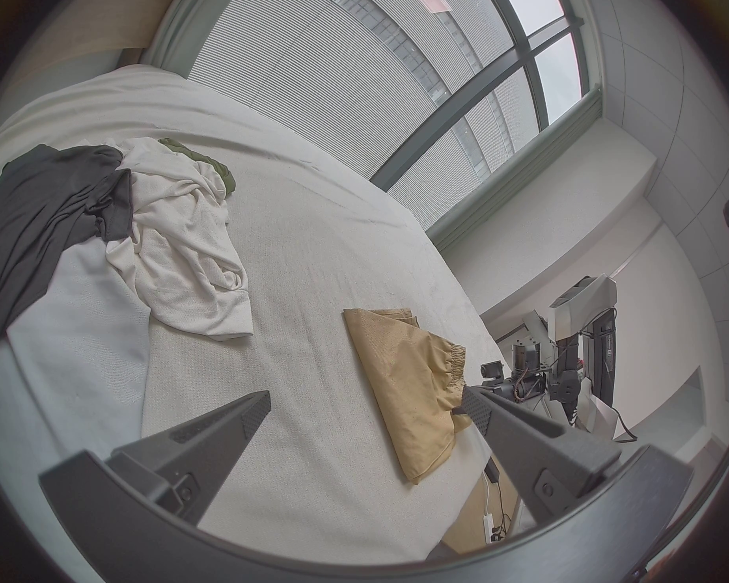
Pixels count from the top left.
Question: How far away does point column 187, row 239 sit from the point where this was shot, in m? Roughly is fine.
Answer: 0.16 m

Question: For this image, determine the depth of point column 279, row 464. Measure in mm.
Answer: 139 mm

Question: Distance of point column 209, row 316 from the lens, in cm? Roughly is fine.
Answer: 17 cm

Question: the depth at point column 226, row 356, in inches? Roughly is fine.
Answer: 7 in

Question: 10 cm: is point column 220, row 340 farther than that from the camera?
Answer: yes

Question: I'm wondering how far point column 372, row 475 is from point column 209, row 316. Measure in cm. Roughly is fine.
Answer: 25 cm

